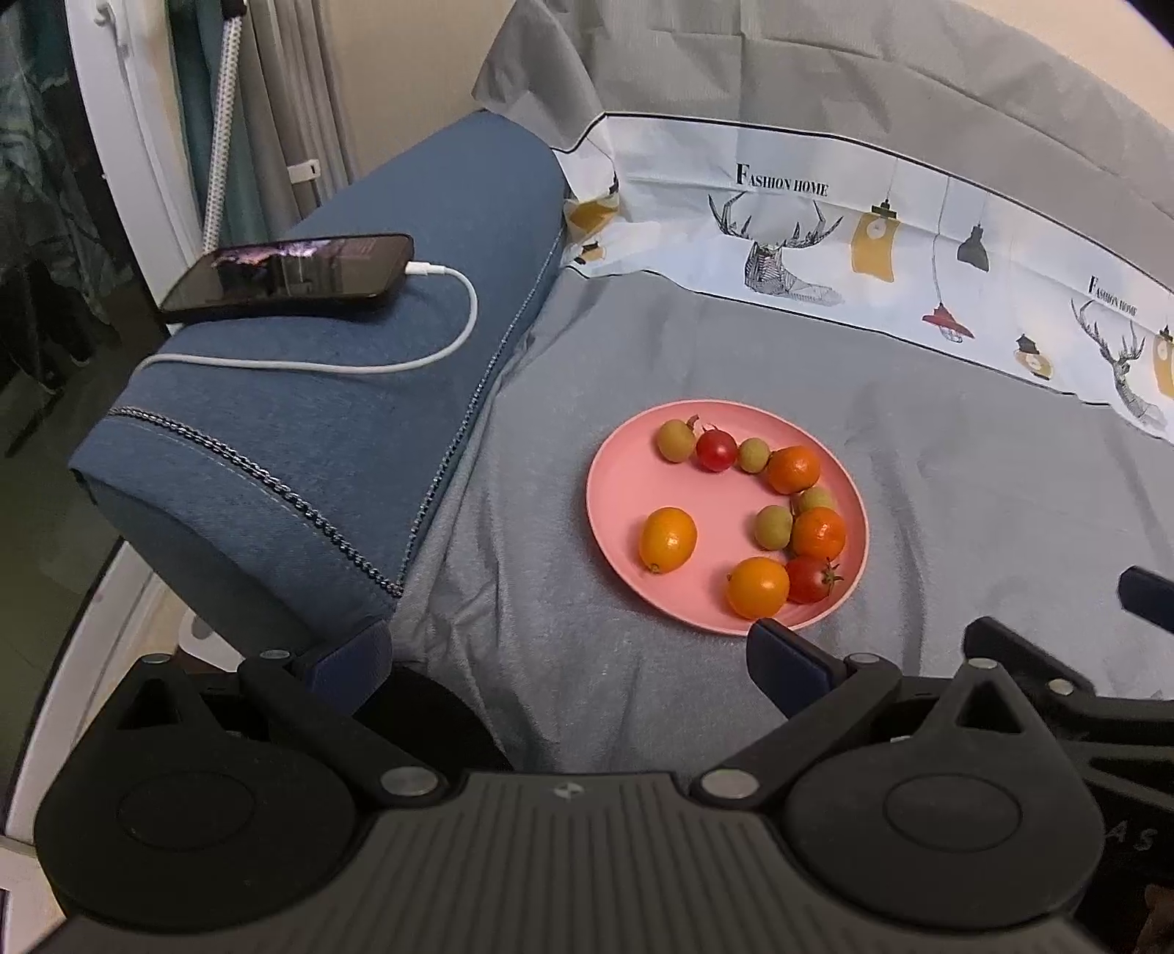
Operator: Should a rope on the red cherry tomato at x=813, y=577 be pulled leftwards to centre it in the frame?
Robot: Yes
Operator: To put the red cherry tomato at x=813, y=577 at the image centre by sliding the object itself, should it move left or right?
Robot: Left
